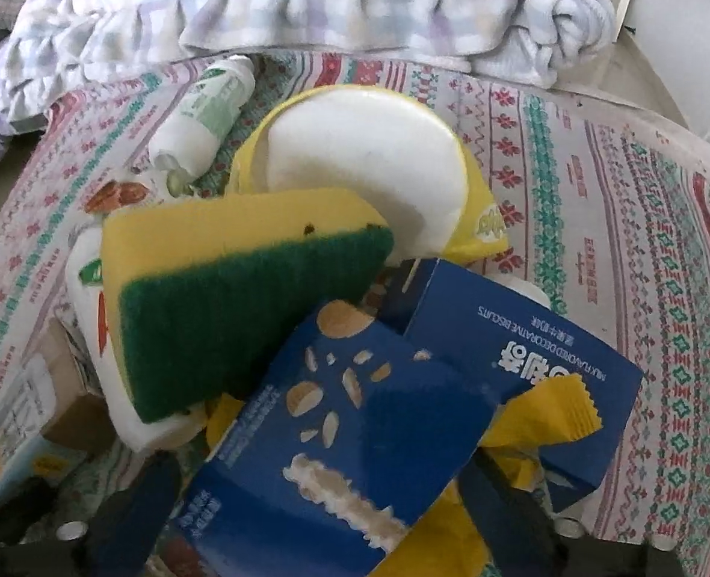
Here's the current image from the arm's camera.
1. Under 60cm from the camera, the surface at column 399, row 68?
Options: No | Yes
Yes
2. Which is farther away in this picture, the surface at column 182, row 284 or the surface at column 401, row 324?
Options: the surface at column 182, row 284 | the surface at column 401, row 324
the surface at column 401, row 324
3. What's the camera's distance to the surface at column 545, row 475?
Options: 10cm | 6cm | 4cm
10cm
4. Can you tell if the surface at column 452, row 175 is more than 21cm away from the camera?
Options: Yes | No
No
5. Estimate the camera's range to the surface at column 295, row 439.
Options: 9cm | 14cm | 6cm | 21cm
9cm
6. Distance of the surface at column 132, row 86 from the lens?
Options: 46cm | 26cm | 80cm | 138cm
26cm
